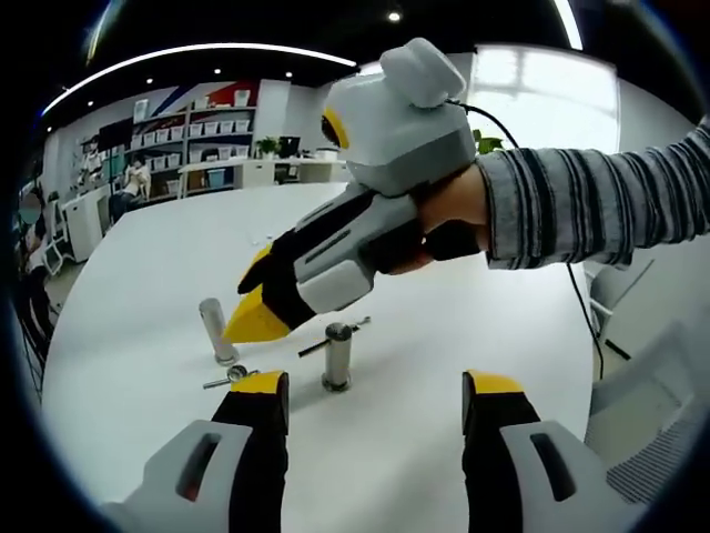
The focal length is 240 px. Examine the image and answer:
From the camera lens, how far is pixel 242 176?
2219 millimetres

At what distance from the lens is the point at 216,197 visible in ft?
2.417

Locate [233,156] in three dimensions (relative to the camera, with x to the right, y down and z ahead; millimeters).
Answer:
(-2591, -2220, 3543)

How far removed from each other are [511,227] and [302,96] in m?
5.641

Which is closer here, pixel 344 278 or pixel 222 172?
pixel 344 278

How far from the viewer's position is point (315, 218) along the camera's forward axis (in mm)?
155

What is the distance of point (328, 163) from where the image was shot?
2826 mm

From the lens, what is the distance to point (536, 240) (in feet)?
0.372

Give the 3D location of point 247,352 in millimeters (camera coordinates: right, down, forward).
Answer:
(-121, 80, 203)

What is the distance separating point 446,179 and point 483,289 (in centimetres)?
32.5

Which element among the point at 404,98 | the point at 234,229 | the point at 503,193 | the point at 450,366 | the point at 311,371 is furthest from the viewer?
the point at 234,229

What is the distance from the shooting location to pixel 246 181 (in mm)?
2239

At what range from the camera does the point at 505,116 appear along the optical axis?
1.815m

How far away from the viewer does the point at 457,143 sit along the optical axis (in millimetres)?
102

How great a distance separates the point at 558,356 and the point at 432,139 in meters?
0.338

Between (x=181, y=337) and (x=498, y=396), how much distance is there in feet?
0.943

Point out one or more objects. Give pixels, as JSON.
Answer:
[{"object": "loose cotter pin", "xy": [227, 378]}]

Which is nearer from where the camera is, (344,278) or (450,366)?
(344,278)
